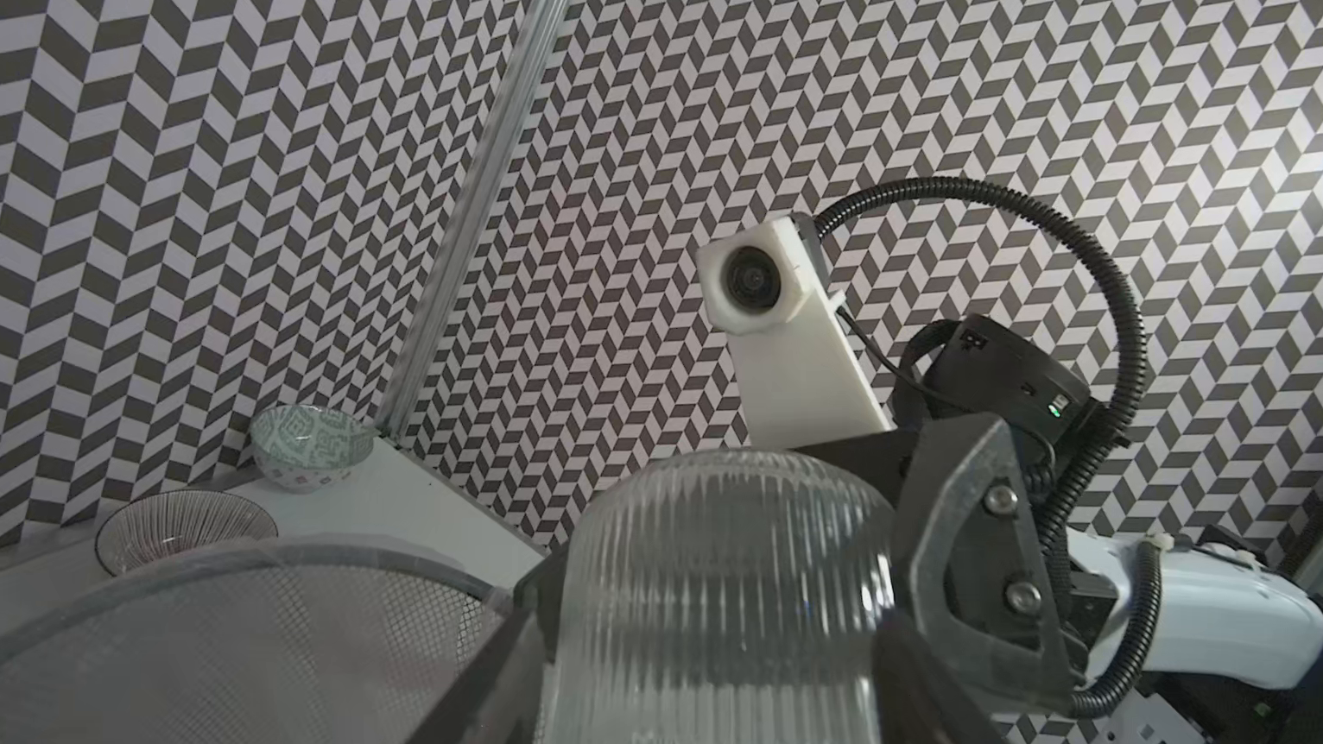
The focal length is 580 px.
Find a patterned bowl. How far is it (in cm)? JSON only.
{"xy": [313, 444], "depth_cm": 65.7}
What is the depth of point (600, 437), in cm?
76.6
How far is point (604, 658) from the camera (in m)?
0.10
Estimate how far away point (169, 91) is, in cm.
40.8
